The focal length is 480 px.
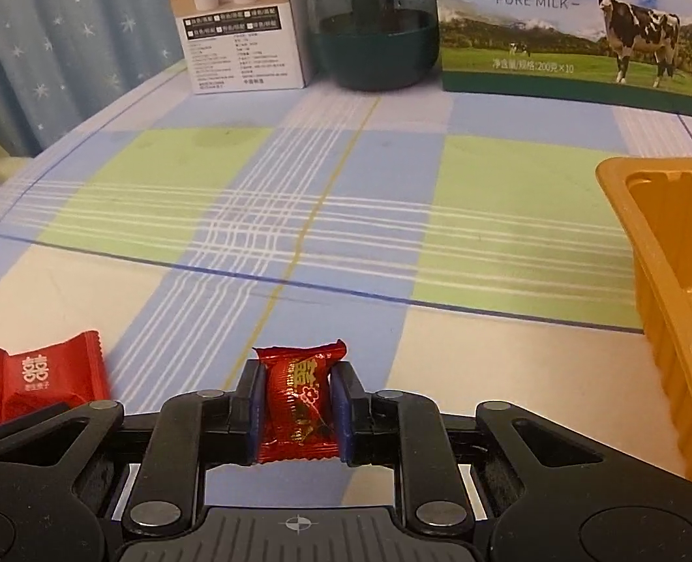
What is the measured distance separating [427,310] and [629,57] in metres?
0.319

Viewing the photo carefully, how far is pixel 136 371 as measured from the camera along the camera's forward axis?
9.33 inches

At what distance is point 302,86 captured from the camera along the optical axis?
0.476 m

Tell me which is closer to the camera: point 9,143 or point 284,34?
point 284,34

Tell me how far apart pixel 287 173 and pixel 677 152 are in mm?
318

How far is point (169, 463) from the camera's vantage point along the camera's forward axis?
0.069 m

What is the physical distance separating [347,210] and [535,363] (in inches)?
6.12

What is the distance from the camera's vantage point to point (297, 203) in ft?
1.061

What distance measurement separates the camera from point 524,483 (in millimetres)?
65

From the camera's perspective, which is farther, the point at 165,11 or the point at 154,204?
the point at 165,11

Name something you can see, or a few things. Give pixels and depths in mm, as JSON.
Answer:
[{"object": "red candy", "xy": [299, 402], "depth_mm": 132}]

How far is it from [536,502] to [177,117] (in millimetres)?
498

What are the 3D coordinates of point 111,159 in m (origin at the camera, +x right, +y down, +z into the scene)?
(-0.221, -0.115, 0.416)

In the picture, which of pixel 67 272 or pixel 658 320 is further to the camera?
pixel 67 272

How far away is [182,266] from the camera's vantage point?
0.293m

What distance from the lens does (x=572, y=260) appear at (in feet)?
0.840

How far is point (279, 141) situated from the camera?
39.4 cm

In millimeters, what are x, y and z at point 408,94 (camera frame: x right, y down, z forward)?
(61, -174, 435)
